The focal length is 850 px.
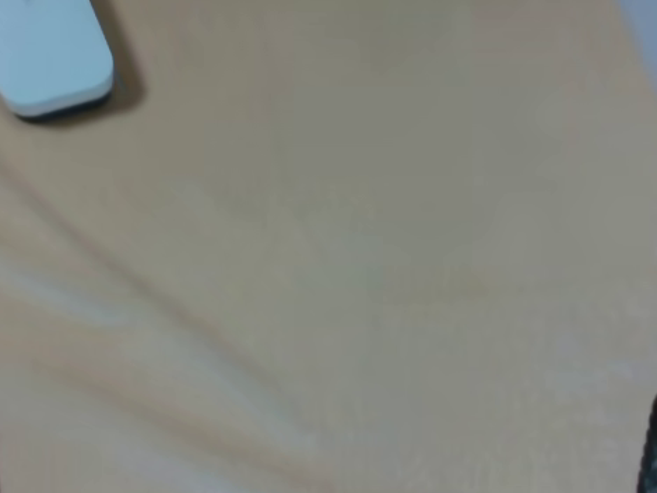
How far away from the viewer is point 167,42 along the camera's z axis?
48.0 centimetres

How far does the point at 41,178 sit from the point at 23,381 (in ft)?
0.35

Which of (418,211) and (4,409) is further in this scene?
(418,211)

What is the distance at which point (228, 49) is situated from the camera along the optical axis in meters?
0.48

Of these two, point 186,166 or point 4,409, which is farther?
point 186,166

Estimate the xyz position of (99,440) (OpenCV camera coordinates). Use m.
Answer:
(-0.102, 0.087, 0.380)

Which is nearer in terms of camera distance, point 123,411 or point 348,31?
point 123,411

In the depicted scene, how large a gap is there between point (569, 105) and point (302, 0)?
0.17 metres

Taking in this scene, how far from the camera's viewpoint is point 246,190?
446 millimetres

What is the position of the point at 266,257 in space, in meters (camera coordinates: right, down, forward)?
(-0.032, 0.006, 0.430)

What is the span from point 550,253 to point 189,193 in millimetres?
191

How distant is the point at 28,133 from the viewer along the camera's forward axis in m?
0.44

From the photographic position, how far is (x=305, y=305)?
1.384ft

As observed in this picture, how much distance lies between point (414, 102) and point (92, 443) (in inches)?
9.91

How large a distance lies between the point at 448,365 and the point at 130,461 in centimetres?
15.6

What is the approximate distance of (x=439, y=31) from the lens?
0.51m

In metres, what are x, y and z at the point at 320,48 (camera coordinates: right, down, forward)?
(-0.004, -0.115, 0.492)

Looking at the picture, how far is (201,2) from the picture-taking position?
1.624 ft

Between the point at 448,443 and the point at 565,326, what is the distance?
0.09 metres

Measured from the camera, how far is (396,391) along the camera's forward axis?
0.41m

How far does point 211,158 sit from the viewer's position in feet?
1.48
